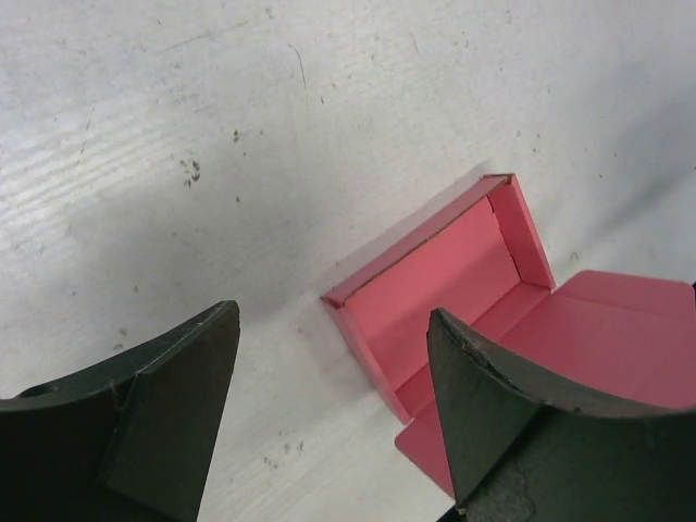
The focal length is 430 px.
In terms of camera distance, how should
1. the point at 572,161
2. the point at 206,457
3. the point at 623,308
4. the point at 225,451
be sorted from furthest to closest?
1. the point at 572,161
2. the point at 623,308
3. the point at 225,451
4. the point at 206,457

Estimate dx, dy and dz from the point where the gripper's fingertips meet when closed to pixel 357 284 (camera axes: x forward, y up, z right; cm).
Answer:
(6.4, 0.8, 1.1)

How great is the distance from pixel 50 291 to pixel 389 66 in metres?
0.189

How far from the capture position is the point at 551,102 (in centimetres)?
27.7

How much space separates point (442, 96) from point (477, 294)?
121 mm

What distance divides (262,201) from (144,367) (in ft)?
0.410

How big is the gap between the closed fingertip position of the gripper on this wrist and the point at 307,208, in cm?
7.9

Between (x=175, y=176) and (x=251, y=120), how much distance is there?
1.69 inches

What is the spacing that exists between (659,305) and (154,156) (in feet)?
0.844

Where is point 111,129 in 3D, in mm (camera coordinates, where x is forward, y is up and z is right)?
(171, 55, -94)

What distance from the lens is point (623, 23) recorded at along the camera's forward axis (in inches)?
11.69

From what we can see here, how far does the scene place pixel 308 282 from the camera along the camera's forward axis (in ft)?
0.715

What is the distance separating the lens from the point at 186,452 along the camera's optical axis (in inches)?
4.08

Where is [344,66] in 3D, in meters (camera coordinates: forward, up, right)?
(0.211, 0.099, -0.001)

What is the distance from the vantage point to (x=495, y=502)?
0.080 m

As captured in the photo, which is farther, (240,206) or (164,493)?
(240,206)

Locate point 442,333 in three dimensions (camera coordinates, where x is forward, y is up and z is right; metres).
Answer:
(0.124, -0.019, 0.028)

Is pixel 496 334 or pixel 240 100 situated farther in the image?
pixel 496 334

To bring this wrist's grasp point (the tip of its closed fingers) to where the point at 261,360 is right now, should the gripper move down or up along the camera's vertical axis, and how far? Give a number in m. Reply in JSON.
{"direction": "down", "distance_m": 0.030}

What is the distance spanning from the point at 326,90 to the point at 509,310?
172 mm

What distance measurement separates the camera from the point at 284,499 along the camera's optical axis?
9.03 inches

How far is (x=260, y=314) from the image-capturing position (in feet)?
0.686

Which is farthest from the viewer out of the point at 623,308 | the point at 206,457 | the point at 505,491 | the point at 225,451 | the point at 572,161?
the point at 572,161

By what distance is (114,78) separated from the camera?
0.169 metres

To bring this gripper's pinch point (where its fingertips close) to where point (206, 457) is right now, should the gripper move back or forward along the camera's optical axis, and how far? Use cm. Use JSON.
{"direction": "back", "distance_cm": 3.2}

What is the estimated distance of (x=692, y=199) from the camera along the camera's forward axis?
36.6 cm
